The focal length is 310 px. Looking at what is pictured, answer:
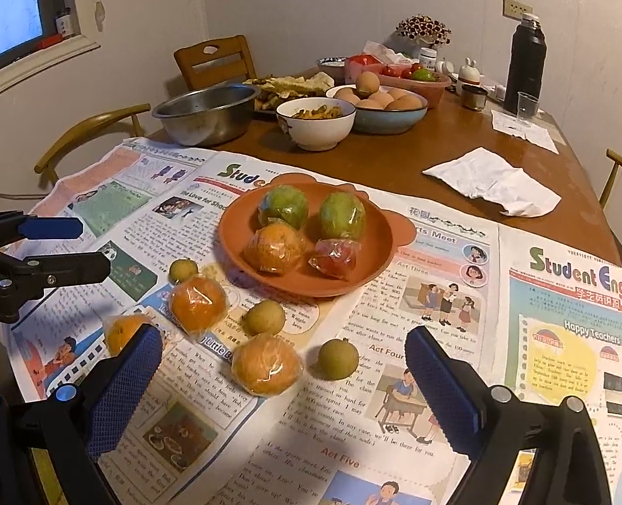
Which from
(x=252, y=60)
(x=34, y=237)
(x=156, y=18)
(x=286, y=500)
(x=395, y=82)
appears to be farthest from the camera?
(x=252, y=60)

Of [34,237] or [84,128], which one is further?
[84,128]

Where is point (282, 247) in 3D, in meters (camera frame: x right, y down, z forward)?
(-0.021, -0.004, 0.229)

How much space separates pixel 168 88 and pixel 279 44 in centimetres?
53.0

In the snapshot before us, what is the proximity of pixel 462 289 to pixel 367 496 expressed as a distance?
6.90 inches

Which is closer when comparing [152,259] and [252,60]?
[152,259]

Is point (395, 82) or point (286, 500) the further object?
point (395, 82)

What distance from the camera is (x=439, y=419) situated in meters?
0.081

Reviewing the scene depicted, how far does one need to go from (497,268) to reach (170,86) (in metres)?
1.392

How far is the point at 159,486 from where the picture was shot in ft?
0.405

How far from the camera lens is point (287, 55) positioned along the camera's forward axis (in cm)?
114.1

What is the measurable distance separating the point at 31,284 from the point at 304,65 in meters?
1.341

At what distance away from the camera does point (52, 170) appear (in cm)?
72.7

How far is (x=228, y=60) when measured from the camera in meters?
1.160

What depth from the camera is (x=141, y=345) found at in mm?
90

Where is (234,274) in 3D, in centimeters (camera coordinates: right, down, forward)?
(-6.4, 1.9, 25.1)

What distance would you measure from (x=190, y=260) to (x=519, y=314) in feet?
0.922

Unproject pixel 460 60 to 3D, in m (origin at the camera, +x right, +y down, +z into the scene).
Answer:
(0.575, -0.701, 0.879)

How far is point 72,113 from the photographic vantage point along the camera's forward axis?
29.58 inches

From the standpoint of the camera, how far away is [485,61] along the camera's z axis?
0.833m

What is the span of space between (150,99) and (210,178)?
3.401 feet

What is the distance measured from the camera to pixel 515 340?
0.194m

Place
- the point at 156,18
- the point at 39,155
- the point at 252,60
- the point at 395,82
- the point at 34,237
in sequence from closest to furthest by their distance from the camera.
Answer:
the point at 34,237
the point at 395,82
the point at 39,155
the point at 156,18
the point at 252,60
